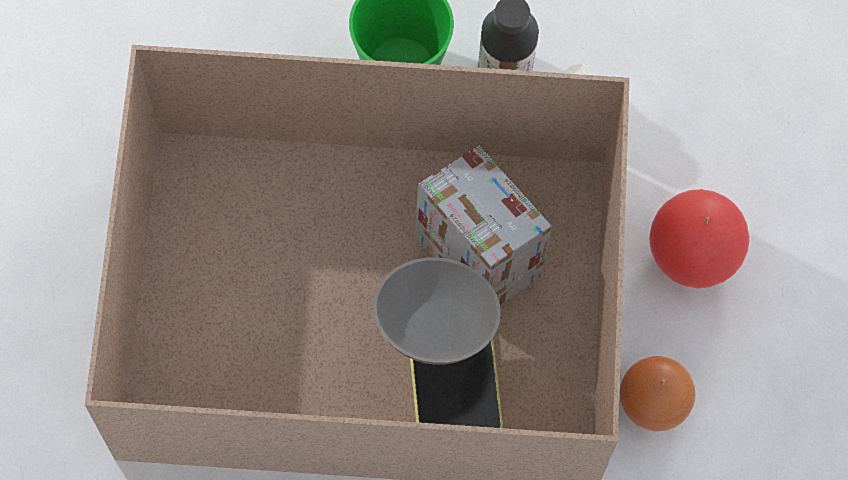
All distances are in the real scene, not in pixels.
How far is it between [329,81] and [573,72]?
21.6cm

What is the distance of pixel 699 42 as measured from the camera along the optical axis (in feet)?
5.802

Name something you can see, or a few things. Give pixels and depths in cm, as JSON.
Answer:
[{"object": "bowl", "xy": [436, 310], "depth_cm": 161.0}, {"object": "cup", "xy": [401, 30], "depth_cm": 175.0}]

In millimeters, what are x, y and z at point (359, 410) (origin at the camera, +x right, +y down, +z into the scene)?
(-54, 143, 1641)

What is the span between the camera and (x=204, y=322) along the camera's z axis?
1666 millimetres

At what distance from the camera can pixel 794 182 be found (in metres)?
1.722

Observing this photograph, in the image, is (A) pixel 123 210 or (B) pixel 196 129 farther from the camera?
(B) pixel 196 129

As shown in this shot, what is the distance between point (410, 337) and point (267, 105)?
0.237m

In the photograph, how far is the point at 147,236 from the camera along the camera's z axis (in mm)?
1692

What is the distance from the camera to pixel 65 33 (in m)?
1.762

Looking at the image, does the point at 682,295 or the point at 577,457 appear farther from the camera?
the point at 682,295

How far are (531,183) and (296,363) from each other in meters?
0.261

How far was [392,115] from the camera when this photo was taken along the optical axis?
165.8cm

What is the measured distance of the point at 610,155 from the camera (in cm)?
165.3

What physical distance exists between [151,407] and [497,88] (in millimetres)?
384

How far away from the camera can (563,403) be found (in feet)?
5.399

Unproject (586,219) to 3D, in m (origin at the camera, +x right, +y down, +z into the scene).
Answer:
(0.141, -0.018, 1.704)

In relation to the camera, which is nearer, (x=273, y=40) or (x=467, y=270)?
(x=467, y=270)
